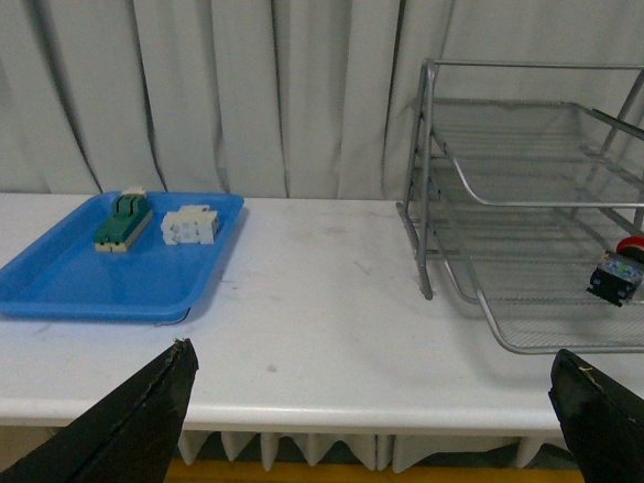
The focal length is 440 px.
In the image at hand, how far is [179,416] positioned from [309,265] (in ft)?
1.69

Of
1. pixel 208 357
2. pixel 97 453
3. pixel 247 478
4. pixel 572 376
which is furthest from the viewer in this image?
pixel 247 478

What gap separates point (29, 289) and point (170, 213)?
21.1 centimetres

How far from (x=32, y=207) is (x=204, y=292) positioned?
0.42 m

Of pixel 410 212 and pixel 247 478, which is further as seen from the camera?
pixel 247 478

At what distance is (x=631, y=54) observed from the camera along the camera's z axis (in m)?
0.62

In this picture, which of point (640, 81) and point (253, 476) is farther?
point (253, 476)

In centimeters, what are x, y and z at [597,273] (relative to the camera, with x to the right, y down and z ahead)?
(25.6, 3.0, 40.3)

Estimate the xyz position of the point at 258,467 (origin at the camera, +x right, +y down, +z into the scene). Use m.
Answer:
(-0.165, 0.581, 1.113)

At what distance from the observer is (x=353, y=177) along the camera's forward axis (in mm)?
747

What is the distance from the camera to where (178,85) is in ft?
2.19

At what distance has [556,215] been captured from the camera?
745 mm

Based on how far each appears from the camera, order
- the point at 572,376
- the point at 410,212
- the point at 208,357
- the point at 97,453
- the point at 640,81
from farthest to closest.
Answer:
the point at 410,212
the point at 640,81
the point at 208,357
the point at 572,376
the point at 97,453

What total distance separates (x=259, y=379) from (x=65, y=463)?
378mm

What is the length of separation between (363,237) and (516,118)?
0.950 feet

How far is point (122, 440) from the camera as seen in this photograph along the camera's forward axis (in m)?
0.07

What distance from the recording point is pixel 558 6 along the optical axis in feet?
1.96

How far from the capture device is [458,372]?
0.43 meters

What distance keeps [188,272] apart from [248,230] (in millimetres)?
135

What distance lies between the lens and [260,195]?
2.484ft

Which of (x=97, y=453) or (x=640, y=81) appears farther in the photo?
(x=640, y=81)

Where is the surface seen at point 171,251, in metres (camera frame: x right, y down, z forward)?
(-0.219, 0.015, 0.639)

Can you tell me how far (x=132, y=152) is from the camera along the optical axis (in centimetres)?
72.2
